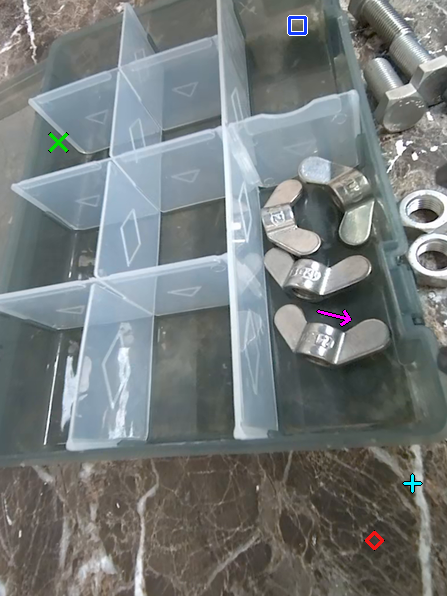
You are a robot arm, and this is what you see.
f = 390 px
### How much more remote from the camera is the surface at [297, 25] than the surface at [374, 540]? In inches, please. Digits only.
4.4

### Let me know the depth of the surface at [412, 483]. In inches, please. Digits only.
6.6

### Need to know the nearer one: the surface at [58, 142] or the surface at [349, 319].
surface at [349, 319]

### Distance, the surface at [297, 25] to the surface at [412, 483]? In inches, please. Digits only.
12.0

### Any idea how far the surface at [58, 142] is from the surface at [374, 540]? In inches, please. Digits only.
11.5

